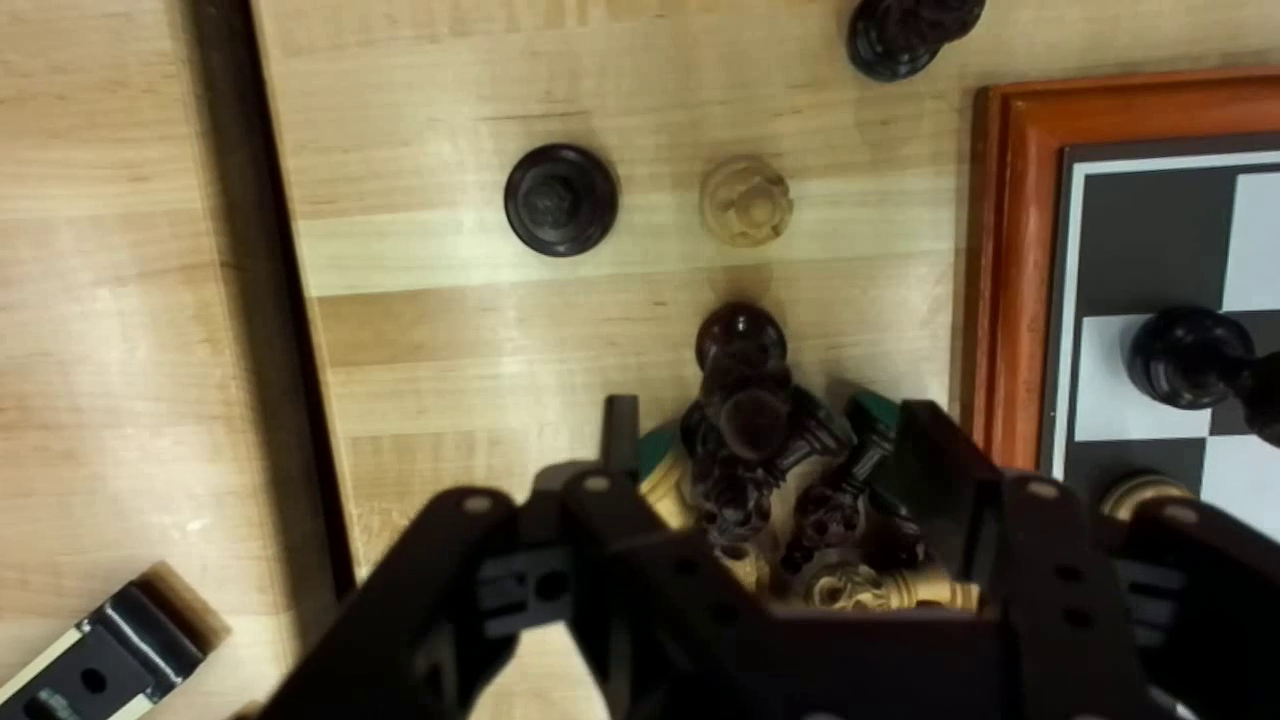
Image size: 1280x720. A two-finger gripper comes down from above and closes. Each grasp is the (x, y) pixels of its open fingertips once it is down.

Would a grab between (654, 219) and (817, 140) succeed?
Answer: Yes

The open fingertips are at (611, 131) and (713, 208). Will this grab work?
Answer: No

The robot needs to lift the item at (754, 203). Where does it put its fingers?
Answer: [[720, 274], [772, 129]]

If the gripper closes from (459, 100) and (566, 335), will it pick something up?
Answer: No

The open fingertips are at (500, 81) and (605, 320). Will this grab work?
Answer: Yes

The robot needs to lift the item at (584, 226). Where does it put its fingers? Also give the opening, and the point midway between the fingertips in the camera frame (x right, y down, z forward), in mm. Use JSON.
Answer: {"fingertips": [[549, 112], [577, 288]], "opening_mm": 56, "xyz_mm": [-25, -51, 238]}

